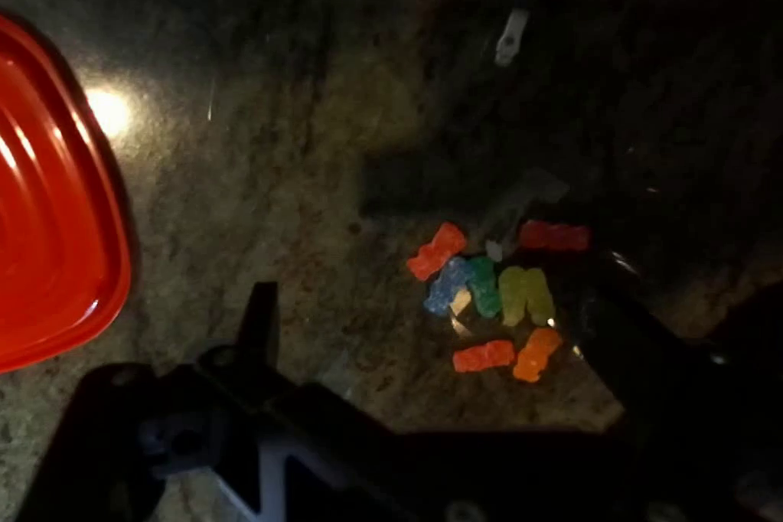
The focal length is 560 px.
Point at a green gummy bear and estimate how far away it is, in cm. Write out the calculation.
Pixel: (483, 289)
Opposite edges: (477, 256), (489, 318)
Size in pixels = √((489 - 477)² + (318 - 256)²) = 63 px
Real size ≈ 3.0 cm
Depth = focal length · real size / size in pixels = 560 · 3.0 / 63 = 26.7 cm
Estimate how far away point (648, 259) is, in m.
0.26
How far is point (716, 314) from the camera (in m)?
0.27
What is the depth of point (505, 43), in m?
0.21
